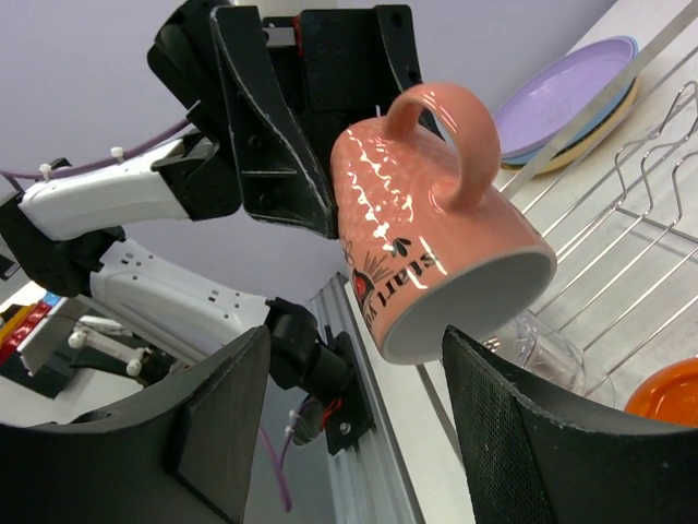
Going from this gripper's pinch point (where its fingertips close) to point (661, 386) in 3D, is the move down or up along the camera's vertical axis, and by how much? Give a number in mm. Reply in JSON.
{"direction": "down", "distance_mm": 44}

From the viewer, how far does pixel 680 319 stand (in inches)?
12.23

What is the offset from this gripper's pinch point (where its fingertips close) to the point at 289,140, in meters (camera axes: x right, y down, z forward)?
(-0.027, -0.072, 0.032)

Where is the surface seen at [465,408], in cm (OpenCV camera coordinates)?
(2.8, 3.7, 11.2)

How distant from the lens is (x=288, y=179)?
0.645 ft

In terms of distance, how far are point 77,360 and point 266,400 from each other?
1156 mm

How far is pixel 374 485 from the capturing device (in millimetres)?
430

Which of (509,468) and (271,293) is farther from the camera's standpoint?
(271,293)

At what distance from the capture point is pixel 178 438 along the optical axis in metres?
0.071

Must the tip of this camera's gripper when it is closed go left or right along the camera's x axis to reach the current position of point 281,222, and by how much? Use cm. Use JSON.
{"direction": "left", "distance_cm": 3.4}

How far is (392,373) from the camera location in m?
0.528

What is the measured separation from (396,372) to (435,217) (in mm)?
425

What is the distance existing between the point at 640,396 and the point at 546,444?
0.697ft

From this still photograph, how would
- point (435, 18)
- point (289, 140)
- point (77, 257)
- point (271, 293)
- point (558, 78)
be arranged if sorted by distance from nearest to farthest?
point (289, 140), point (77, 257), point (558, 78), point (435, 18), point (271, 293)

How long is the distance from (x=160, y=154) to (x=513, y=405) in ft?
1.127

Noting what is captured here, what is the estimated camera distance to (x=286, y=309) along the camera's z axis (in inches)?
20.69

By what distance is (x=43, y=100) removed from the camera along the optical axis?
24.66 inches

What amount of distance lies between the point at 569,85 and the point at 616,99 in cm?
11.2

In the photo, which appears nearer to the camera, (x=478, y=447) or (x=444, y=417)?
(x=478, y=447)

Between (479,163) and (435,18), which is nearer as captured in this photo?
(479,163)

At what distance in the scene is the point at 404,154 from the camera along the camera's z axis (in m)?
0.141

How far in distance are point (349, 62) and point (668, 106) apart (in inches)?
16.11

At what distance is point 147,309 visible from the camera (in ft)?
1.655

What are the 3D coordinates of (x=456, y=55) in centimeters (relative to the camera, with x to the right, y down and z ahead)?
(16.5, -35.6, 71.0)

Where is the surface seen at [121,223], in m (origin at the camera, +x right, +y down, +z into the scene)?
(-0.226, -0.044, 0.408)

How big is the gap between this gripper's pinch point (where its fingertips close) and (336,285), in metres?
0.665

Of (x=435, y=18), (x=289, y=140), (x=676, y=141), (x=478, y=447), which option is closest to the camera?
(x=478, y=447)
